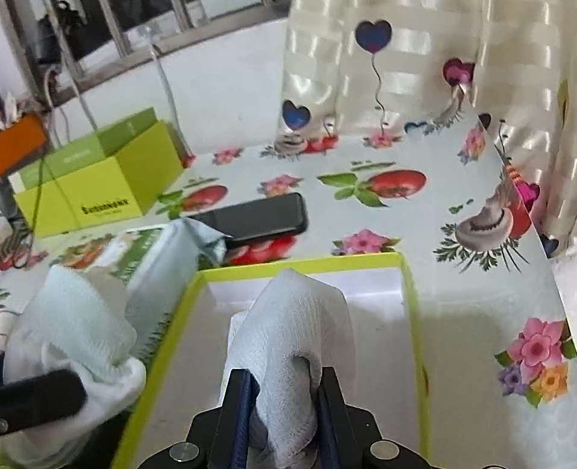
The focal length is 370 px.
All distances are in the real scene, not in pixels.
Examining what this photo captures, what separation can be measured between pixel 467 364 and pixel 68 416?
0.689 feet

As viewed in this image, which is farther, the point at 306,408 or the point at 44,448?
the point at 44,448

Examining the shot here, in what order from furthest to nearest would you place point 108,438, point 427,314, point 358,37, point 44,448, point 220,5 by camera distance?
point 220,5 > point 358,37 > point 427,314 > point 108,438 > point 44,448

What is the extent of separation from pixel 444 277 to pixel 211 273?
176mm

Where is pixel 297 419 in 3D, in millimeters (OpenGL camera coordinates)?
(3, -53, -99)

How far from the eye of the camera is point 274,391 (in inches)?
4.05

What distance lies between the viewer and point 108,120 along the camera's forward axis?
639 mm

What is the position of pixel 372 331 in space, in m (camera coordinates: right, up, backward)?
(0.055, -0.062, -0.232)

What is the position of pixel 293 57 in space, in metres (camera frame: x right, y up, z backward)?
(0.007, 0.245, -0.471)

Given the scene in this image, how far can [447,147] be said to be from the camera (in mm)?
404

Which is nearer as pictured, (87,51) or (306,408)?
(306,408)

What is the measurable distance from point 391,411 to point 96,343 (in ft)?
0.502

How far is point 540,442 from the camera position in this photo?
0.432 feet

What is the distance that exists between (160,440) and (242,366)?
0.382 feet

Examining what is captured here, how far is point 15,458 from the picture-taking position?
0.130m

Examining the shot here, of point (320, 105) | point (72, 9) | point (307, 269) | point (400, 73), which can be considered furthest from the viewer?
point (72, 9)

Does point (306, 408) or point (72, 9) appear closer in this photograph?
point (306, 408)

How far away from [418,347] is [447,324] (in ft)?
0.190

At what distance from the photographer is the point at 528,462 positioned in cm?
12.8

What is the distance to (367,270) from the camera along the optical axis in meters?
0.251

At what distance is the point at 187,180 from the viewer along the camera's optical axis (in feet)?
1.826

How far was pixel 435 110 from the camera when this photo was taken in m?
0.463

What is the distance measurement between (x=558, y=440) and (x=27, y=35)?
3.358 feet
